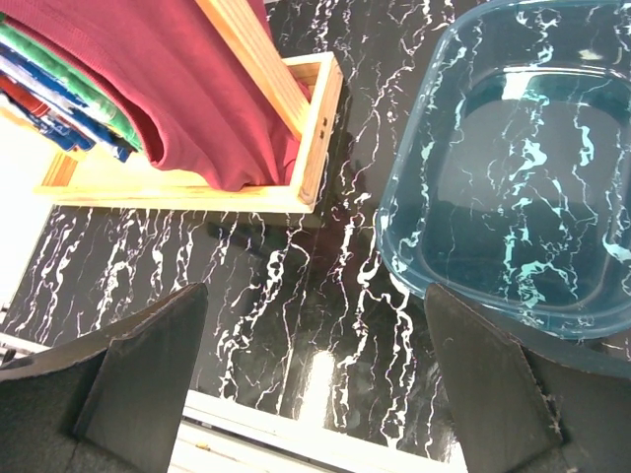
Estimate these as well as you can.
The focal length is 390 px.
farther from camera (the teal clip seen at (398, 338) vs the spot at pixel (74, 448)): not in the image
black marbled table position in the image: (148, 246)
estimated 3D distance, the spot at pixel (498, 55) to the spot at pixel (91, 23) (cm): 46.7
